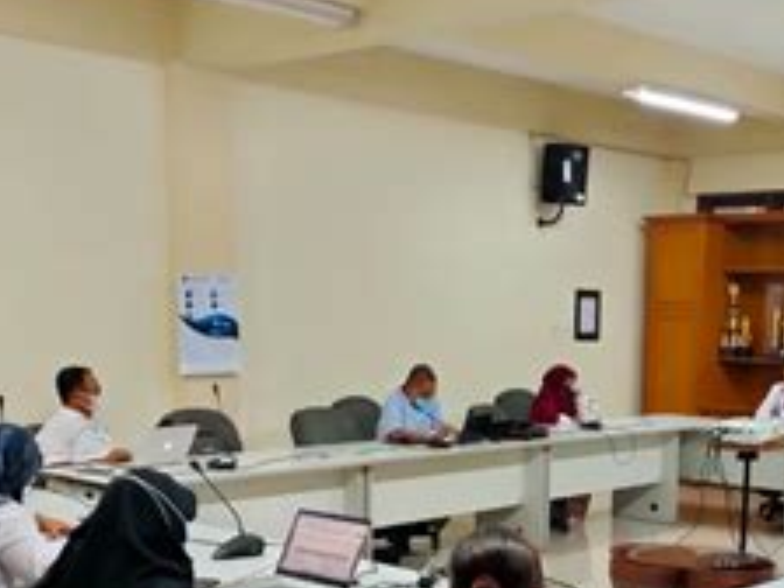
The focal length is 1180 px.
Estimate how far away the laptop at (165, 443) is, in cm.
524.2
